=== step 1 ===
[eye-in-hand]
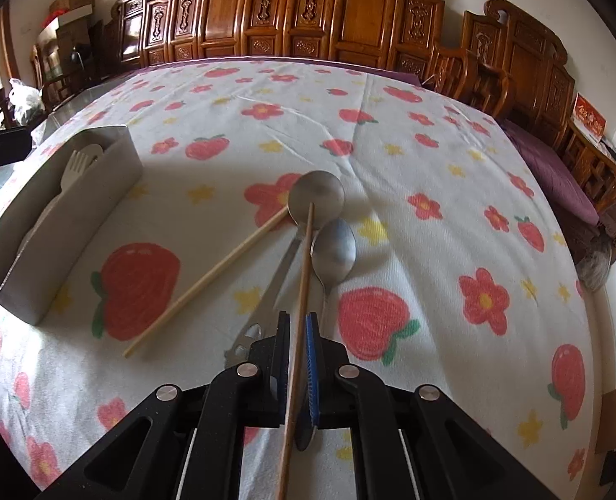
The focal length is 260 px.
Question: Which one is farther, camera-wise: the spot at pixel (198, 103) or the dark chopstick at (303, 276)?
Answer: the spot at pixel (198, 103)

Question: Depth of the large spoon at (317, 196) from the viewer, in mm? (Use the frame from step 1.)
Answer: 193 mm

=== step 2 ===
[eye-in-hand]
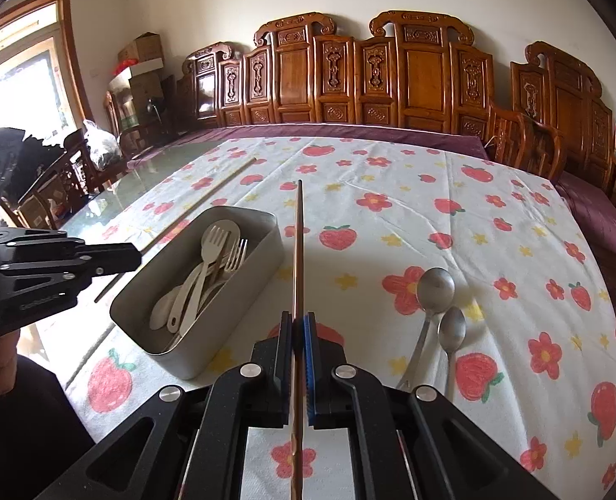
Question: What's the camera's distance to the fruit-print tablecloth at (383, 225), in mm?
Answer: 352 mm

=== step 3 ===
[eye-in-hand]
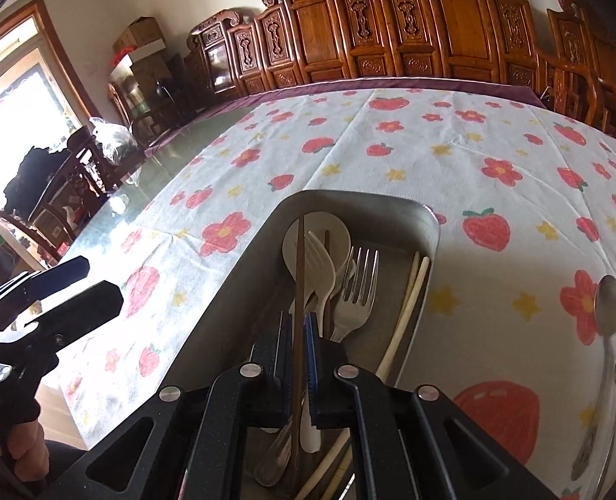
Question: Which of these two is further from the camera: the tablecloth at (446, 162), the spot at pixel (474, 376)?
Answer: the tablecloth at (446, 162)

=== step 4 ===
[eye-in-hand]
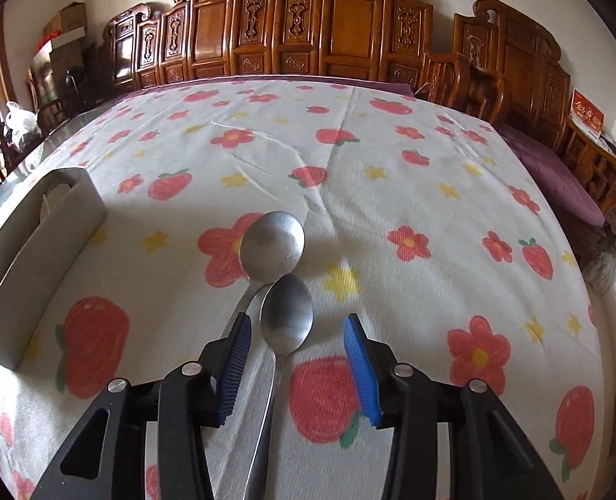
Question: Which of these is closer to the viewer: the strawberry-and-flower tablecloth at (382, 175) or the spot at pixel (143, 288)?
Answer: the spot at pixel (143, 288)

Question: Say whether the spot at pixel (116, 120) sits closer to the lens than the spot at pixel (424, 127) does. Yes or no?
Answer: no

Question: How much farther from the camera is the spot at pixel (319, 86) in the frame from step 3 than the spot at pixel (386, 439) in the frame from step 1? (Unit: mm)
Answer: 976 mm

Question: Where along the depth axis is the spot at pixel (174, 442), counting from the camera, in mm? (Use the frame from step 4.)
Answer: 44 mm

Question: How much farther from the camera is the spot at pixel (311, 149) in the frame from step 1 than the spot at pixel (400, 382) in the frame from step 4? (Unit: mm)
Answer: 182 mm

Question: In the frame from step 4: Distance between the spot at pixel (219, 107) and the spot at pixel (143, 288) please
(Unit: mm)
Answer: 352 mm

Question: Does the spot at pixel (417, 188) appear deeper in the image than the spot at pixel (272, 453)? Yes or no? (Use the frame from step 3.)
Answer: yes

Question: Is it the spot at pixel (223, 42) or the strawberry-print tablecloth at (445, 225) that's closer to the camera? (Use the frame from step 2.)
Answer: the strawberry-print tablecloth at (445, 225)

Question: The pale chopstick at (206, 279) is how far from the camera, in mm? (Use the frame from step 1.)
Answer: 158 mm

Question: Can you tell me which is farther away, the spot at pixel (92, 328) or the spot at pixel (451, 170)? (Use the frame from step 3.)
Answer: the spot at pixel (451, 170)

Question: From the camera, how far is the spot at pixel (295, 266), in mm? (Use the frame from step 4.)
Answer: 169 mm

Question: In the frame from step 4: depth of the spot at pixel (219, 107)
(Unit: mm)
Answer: 374 mm

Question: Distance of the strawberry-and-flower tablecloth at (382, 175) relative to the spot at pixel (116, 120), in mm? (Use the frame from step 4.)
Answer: 580 mm

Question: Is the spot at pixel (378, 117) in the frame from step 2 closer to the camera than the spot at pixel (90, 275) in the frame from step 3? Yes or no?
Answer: no

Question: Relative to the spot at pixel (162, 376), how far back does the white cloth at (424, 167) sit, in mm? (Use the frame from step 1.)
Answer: 135 mm

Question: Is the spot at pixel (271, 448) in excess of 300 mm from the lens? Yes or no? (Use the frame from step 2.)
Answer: no

